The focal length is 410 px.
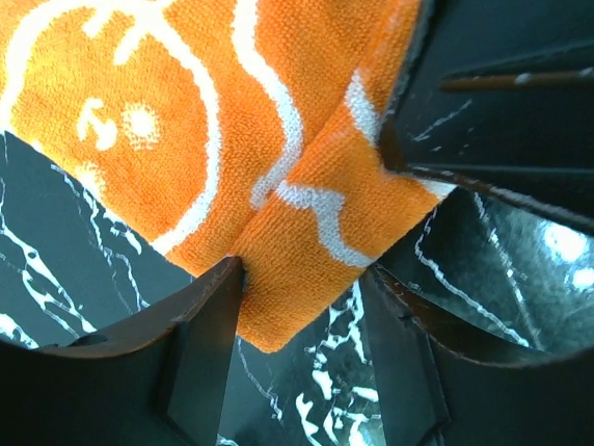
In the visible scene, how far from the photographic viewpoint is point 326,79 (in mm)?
121

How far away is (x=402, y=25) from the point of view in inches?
4.21

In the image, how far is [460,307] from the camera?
144 mm

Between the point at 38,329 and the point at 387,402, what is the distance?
0.705ft

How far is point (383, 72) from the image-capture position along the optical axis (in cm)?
11.1

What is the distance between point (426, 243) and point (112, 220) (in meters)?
0.139

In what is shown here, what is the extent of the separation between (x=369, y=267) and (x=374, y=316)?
0.017 metres

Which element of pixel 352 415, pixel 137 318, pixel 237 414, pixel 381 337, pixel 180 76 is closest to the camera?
pixel 137 318

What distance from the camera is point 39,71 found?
0.494 feet

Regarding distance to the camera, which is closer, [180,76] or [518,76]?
[518,76]

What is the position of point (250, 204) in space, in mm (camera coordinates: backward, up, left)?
(-138, 6, 16)

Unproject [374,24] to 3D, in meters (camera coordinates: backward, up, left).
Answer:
(-0.113, 0.056, -0.022)

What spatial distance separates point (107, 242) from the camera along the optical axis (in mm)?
194

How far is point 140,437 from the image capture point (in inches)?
2.60

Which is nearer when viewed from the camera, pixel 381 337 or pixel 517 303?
pixel 381 337

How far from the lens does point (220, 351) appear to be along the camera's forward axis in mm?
118

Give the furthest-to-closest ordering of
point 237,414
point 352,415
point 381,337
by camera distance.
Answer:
point 237,414
point 352,415
point 381,337

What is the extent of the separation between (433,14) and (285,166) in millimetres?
66

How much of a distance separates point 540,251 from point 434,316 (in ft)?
0.203

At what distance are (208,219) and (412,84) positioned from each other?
8.4cm

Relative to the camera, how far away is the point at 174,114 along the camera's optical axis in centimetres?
14.0

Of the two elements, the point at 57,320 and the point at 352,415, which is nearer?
the point at 352,415

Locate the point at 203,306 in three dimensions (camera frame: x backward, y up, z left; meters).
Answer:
(-0.098, -0.020, 0.023)
